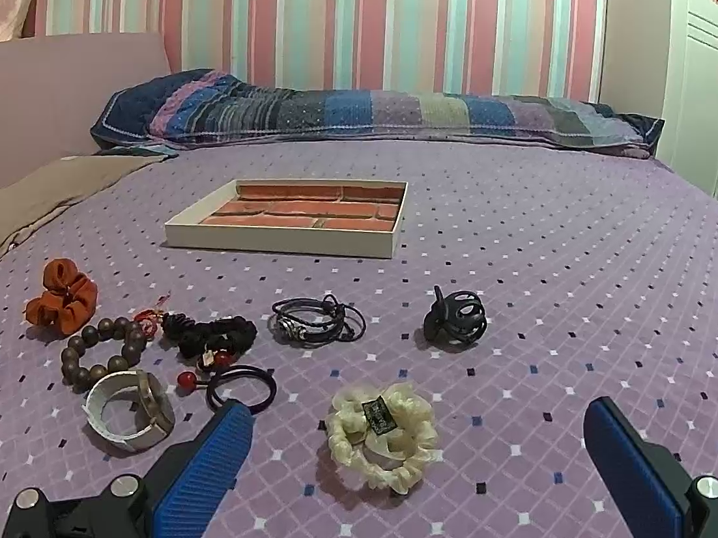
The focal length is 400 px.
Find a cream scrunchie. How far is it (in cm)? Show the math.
Position in the image: (408, 446)
Edges: (328, 445), (437, 435)
Apparent size = √((437 − 328)² + (445 − 435)²) = 109 px
True size ≈ 6.5 cm
Depth = focal length × true size / apparent size = 400 × 6.5 / 109 = 23.9 cm
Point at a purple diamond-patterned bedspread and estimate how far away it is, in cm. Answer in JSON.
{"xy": [622, 284], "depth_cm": 47.0}
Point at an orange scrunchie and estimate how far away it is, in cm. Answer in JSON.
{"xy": [72, 305], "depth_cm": 31.7}
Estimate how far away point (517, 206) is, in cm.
71.8
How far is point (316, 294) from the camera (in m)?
0.415
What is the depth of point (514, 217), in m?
0.665
